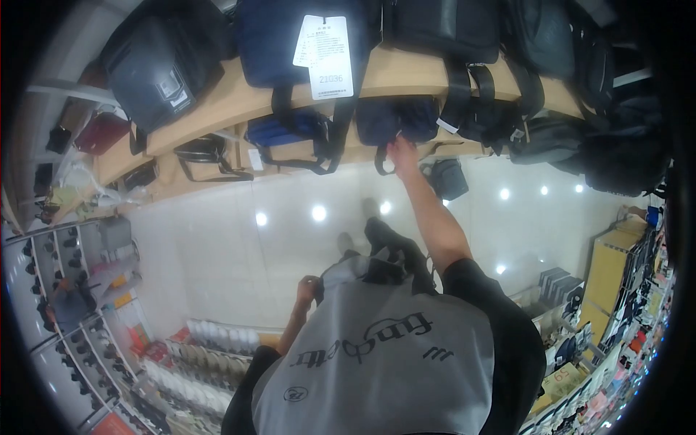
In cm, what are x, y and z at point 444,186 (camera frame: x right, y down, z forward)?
(66.6, -18.5, 130.9)

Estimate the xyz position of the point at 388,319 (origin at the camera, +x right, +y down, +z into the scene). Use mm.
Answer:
(65, 140, 273)

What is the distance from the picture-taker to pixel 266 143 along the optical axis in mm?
712

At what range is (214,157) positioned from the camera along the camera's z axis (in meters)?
0.709

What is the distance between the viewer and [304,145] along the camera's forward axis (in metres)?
0.871

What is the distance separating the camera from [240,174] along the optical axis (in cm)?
93.3

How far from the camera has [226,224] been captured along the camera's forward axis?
158.9cm

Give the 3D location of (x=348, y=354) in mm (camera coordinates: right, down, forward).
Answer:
(10, 168, 234)

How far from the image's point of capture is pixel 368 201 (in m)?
1.477

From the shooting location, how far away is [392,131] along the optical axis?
2.106ft

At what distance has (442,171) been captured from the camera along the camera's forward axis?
129.9cm

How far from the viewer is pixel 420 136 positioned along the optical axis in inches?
24.80

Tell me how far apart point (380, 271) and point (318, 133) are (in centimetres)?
48.1
